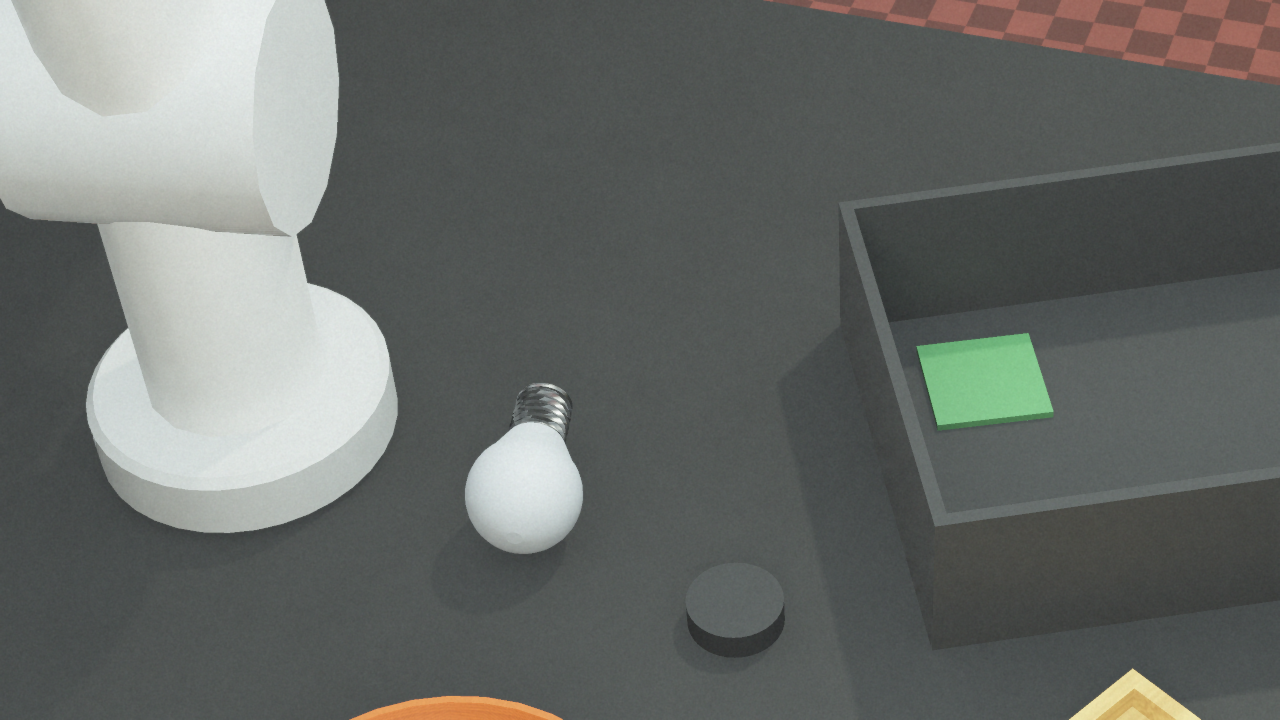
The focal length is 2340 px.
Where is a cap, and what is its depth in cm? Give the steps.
Location: (735, 610)
Opposite edges: (686, 610), (784, 610)
Apparent size = 784 - 686 = 98 px
Real size ≈ 4.0 cm
Distance from the camera = focal length · real size / apparent size = 2340 · 4.0 / 98 = 95.5 cm
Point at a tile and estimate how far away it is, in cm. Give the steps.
Location: (984, 382)
Opposite edges: (926, 388), (1041, 375)
Apparent size = √((1041 - 926)² + (388 - 375)²) = 116 px
Real size ≈ 5.2 cm
Distance from the camera = focal length · real size / apparent size = 2340 · 5.2 / 116 = 104.9 cm
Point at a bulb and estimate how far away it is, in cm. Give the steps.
Location: (527, 477)
Opposite edges: (492, 445), (581, 501)
Apparent size = √((581 - 492)² + (501 - 445)²) = 105 px
Real size ≈ 4.4 cm
Distance from the camera = focal length · real size / apparent size = 2340 · 4.4 / 105 = 98.1 cm
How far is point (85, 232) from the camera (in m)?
1.194
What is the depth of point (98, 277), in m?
1.167
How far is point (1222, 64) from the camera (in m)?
2.292
